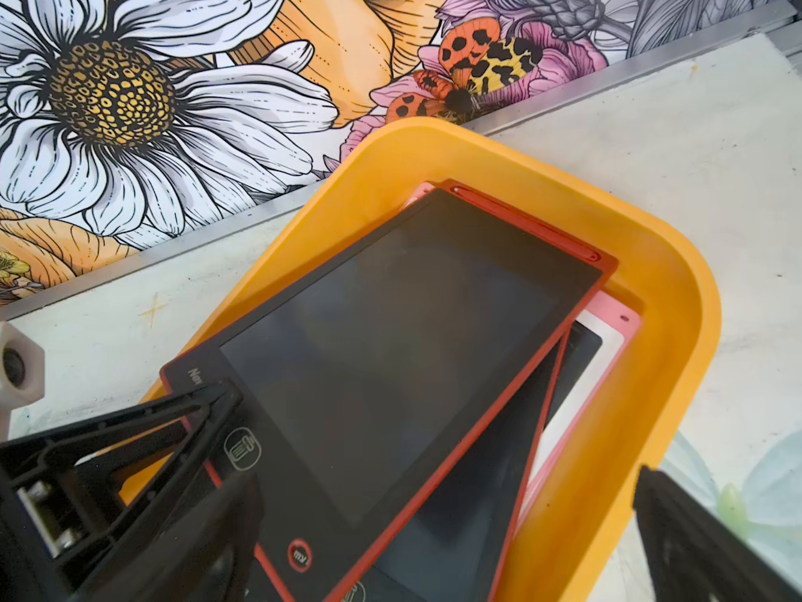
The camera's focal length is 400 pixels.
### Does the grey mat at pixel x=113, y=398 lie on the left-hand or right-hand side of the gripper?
This photo doesn't show any grey mat.

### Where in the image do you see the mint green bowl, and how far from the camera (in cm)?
I'd need a view that shows the mint green bowl, and this one doesn't.

### Where in the image can you see the top writing tablet?
x=412, y=330

